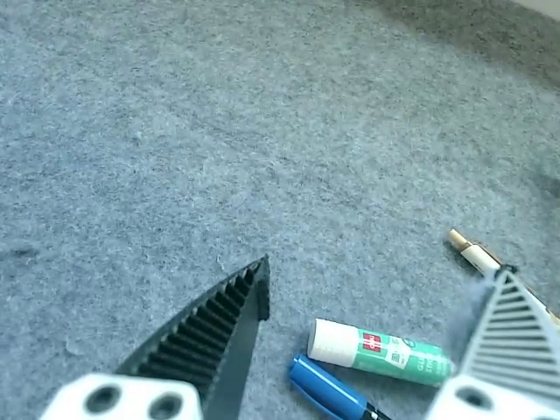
i need the depth for the spot at pixel (163, 101)
I need it in centimetres. Roughly is fine. Say it as you would aloud. Twenty-eight centimetres
Which is closest to the camera between the spot at pixel (105, 113) and the spot at pixel (206, 321)? The spot at pixel (206, 321)
How much is the distance from the spot at pixel (163, 101) to the spot at pixel (369, 174)? I need it in centimetres. Roughly is fine. Say it as you would aloud. Fifteen centimetres
What's the length of the vector from the spot at pixel (206, 321) to the spot at pixel (399, 51)? I need it in centimetres. Roughly is fine. Say it as you would aloud. Thirty centimetres
The spot at pixel (399, 51) — depth? I need it in centimetres. Roughly is fine. Say it as you would aloud. Thirty-three centimetres
